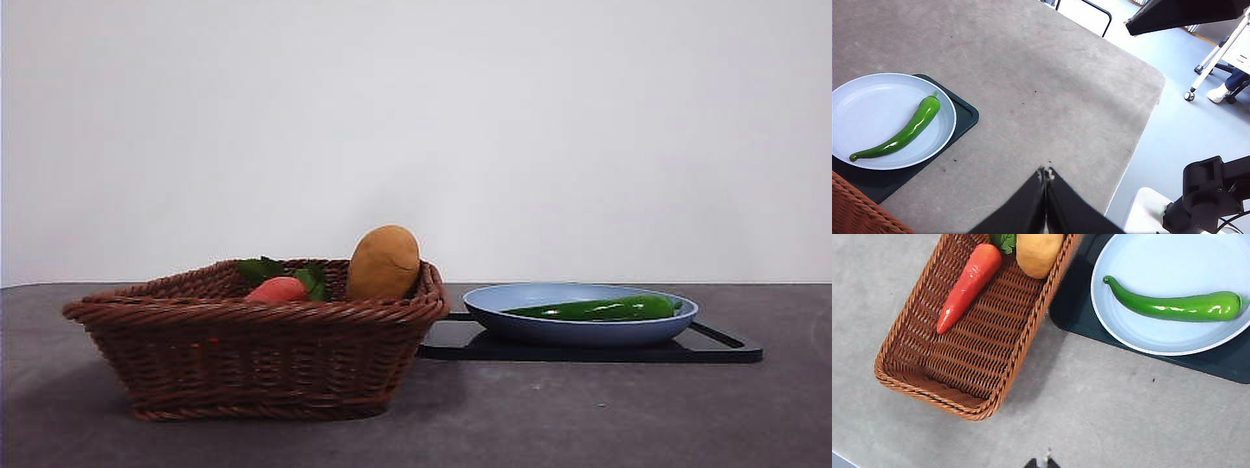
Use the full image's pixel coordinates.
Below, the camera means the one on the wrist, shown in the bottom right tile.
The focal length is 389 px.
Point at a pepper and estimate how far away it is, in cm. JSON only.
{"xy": [1175, 305], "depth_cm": 43.5}
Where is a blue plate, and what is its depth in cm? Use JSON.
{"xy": [1242, 239], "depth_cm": 44.3}
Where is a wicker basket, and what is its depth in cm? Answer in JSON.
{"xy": [914, 372], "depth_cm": 52.1}
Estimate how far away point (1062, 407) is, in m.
0.474
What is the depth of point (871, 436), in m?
0.547
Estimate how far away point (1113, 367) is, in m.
0.471
